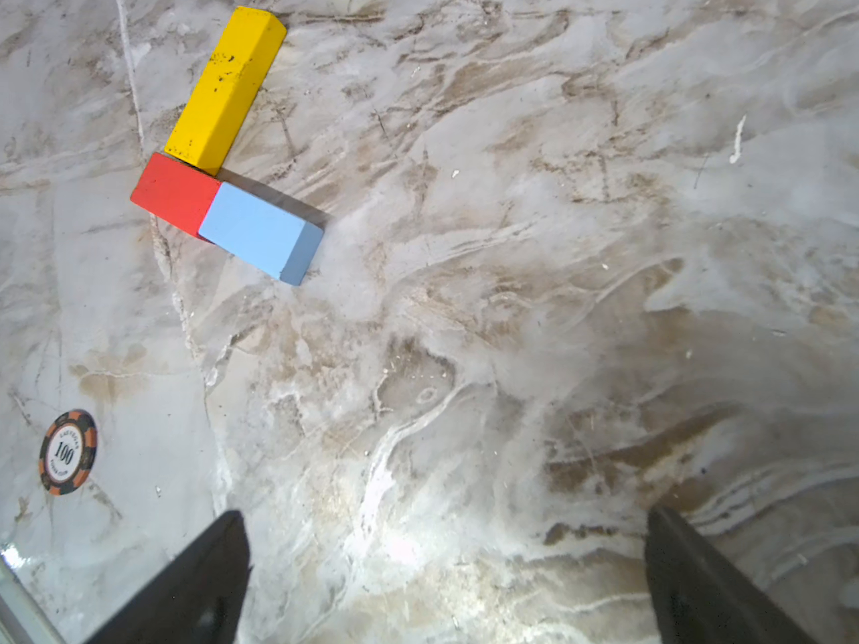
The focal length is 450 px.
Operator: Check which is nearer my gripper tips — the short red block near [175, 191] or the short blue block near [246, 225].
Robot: The short blue block
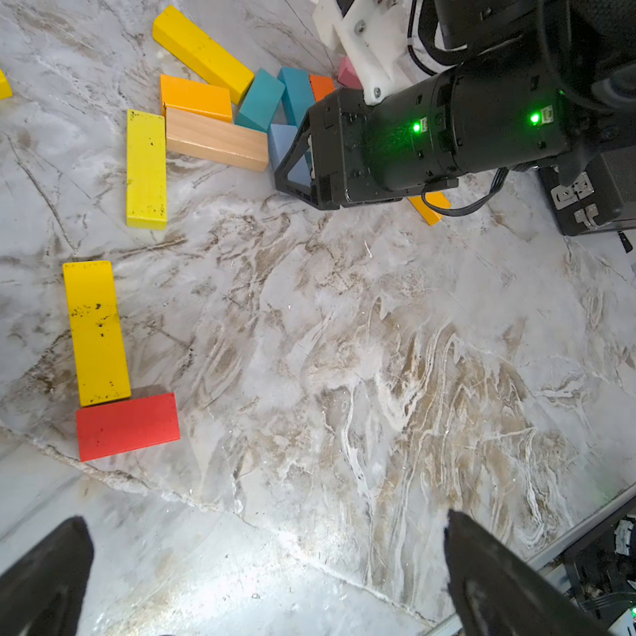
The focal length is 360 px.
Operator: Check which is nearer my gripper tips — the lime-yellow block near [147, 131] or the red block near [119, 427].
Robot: The red block
